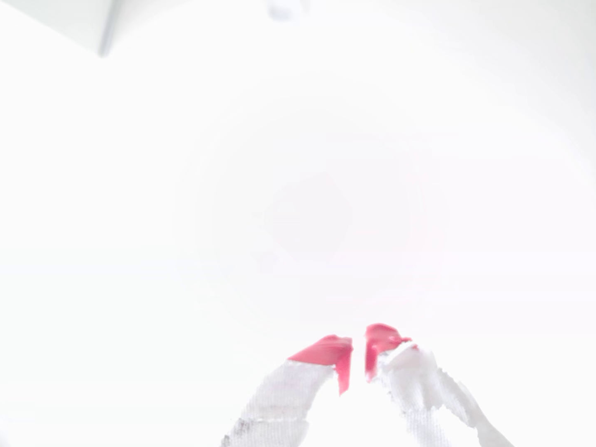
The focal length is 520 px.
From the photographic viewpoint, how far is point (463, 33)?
0.380 meters

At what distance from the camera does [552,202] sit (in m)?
0.386

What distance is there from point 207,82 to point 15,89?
0.592ft

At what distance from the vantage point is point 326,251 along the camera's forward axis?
0.396 m

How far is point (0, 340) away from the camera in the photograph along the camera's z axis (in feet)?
1.299

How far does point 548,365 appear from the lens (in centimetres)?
40.1

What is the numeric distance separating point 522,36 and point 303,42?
19.0 centimetres

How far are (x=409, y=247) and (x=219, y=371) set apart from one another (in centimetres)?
18.5

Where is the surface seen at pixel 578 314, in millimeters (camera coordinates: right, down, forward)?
(252, 82, 393)

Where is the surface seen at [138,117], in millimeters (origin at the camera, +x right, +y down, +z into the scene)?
(-130, -86, 389)

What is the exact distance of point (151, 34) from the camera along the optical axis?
385 millimetres

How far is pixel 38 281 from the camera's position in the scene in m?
0.393

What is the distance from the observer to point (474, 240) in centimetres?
39.3

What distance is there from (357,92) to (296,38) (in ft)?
0.216

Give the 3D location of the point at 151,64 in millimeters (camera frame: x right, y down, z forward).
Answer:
(-122, -131, 386)

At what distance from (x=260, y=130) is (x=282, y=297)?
13.1 cm

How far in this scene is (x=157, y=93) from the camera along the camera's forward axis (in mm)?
387

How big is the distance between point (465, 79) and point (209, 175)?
21.9cm
